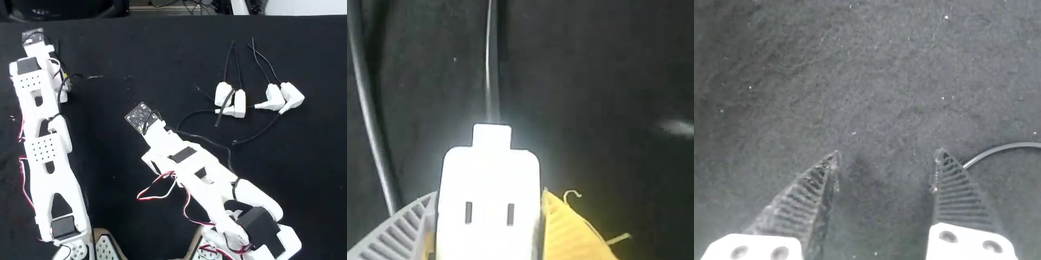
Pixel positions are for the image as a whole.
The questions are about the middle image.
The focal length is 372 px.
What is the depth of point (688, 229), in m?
0.147
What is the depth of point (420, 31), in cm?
14.2
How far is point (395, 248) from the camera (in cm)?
9.8
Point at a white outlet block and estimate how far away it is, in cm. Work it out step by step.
Position in the image: (489, 236)
Endpoints: (437, 219), (539, 224)
Apparent size = √((539 - 437)² + (224 - 219)²) = 102 px
Real size ≈ 3.3 cm
Distance = focal length × real size / apparent size = 372 × 3.3 / 102 = 12.0 cm
